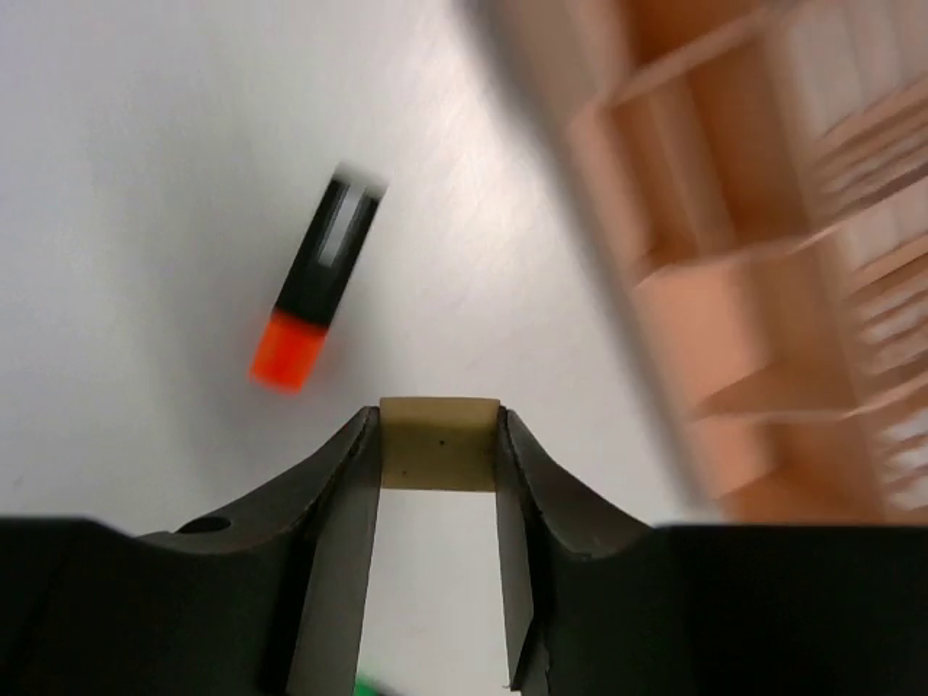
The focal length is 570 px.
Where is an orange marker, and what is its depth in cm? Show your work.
Location: (324, 264)
Opposite edges: (274, 386), (356, 182)
Apparent size = √((356 − 274)² + (386 − 182)²) = 220 px
Real size ≈ 10.4 cm
Depth = focal length × real size / apparent size = 570 × 10.4 / 220 = 26.9 cm
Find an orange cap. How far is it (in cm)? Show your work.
Location: (292, 341)
Opposite edges: (273, 386), (300, 321)
Apparent size = √((300 − 273)² + (386 − 321)²) = 70 px
Real size ≈ 3.4 cm
Depth = focal length × real size / apparent size = 570 × 3.4 / 70 = 27.7 cm
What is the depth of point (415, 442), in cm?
14.5
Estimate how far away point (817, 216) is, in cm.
21.7
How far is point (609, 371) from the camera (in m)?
0.317
